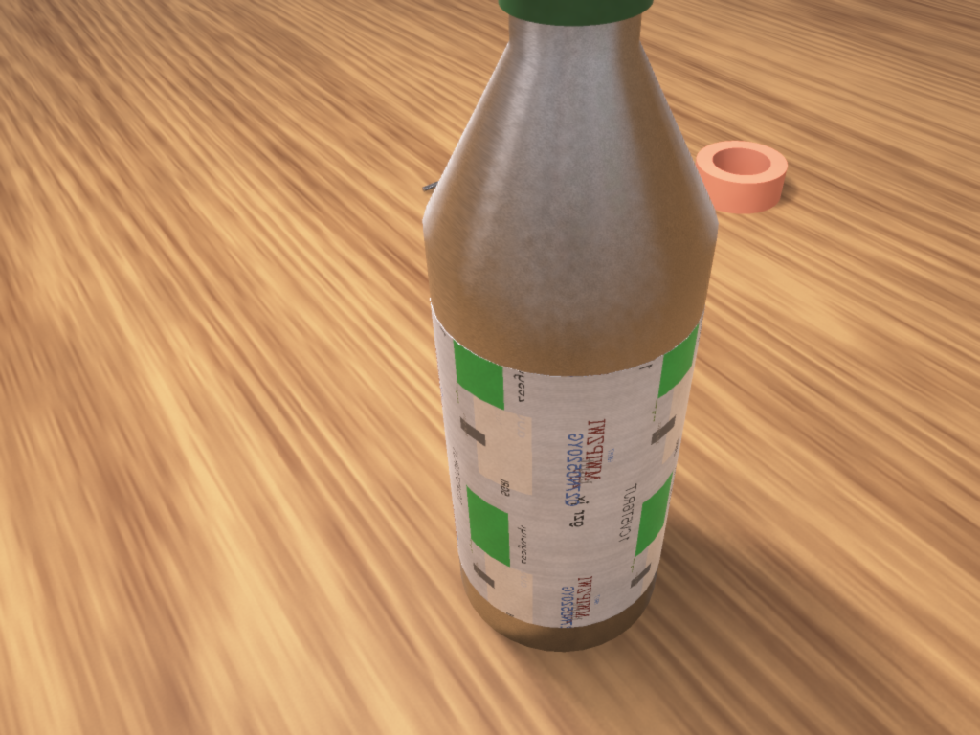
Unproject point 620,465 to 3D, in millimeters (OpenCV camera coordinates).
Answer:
(32, 24, 199)

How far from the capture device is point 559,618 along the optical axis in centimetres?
24.3

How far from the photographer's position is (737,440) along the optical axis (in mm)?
321

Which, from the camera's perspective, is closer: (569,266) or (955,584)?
(569,266)

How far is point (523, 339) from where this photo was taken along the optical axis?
0.171m

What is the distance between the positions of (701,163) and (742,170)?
3.5 centimetres

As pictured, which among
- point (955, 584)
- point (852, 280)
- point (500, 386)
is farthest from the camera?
point (852, 280)

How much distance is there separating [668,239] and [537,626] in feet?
0.451

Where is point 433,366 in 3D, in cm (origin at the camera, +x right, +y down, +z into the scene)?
(-2.6, -0.1, 36.1)

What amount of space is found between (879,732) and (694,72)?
483 millimetres

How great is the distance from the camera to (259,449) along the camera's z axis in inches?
12.88

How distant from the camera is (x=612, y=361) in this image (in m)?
0.174

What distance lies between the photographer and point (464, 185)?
0.169 metres

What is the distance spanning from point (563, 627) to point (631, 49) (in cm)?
16.9

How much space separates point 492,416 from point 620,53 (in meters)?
0.086

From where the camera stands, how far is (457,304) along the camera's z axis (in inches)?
6.98

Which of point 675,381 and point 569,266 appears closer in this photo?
point 569,266

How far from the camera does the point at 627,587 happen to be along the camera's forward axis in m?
0.242

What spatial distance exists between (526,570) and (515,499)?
0.031 metres

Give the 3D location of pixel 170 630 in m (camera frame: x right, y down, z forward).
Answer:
(-0.107, 0.088, 0.268)

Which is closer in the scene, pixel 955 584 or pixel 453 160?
pixel 453 160

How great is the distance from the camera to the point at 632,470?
7.97 inches

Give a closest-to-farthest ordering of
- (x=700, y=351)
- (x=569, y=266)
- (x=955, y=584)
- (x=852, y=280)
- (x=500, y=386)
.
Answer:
(x=569, y=266), (x=500, y=386), (x=955, y=584), (x=700, y=351), (x=852, y=280)
